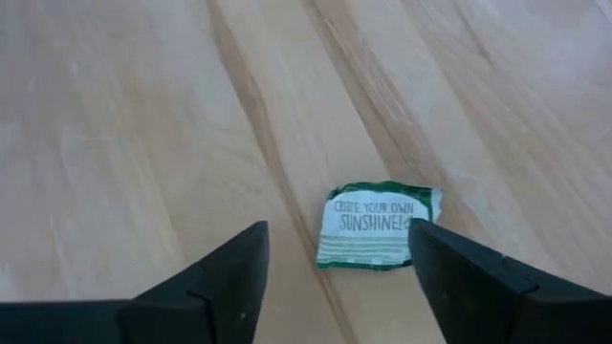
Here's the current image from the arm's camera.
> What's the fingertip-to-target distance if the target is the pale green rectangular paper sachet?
roughly 1.9 cm
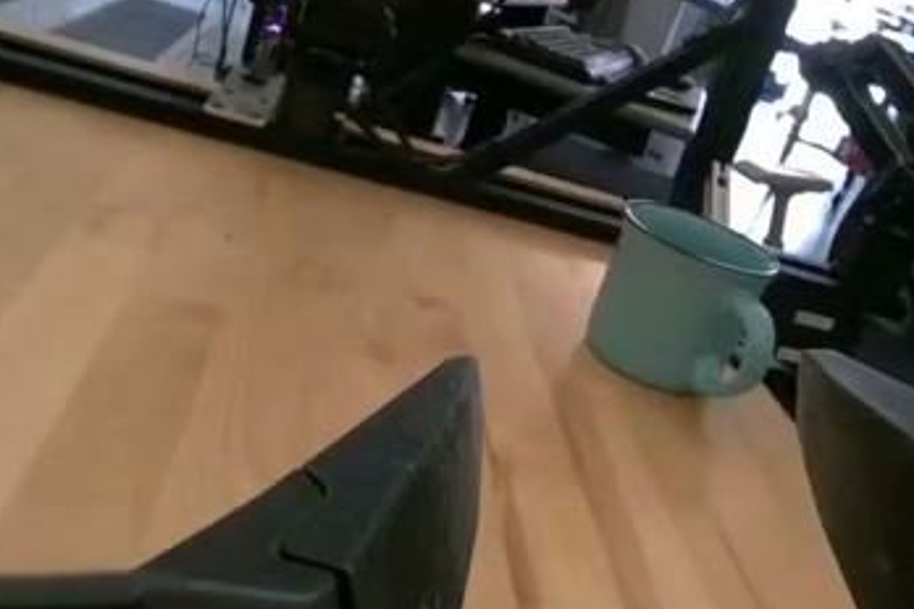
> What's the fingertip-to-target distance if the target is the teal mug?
roughly 42.1 cm
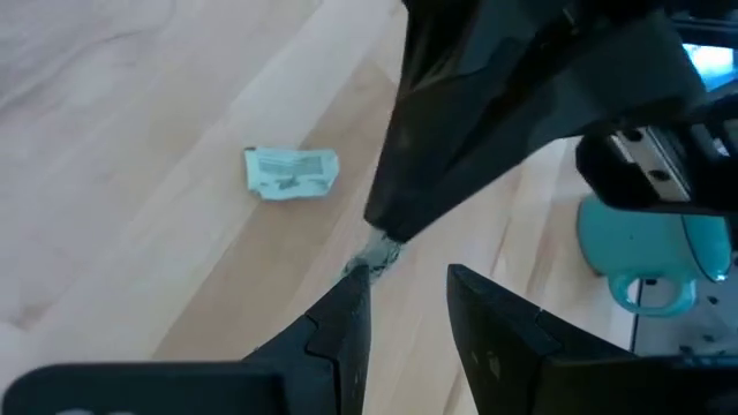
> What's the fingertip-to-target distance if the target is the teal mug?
roughly 33.8 cm
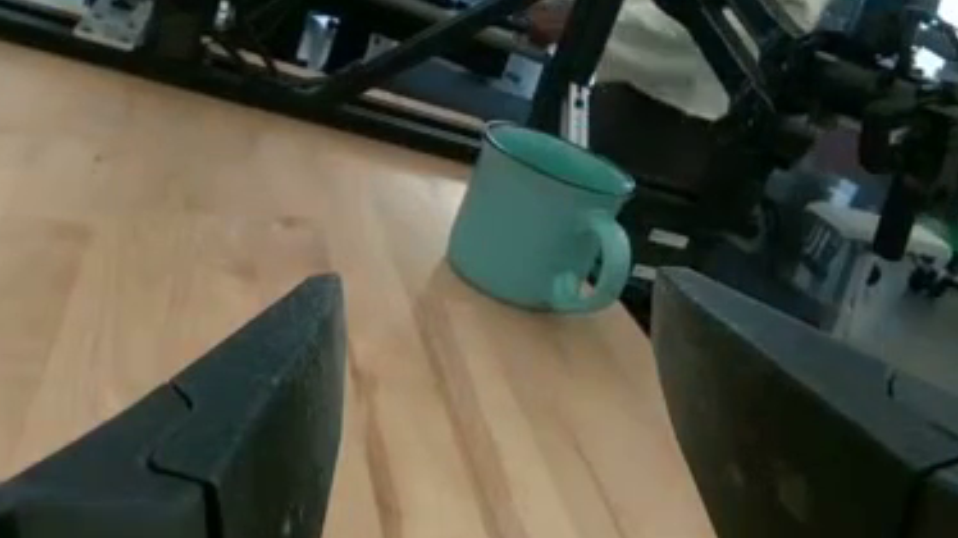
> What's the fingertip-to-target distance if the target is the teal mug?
roughly 42.0 cm
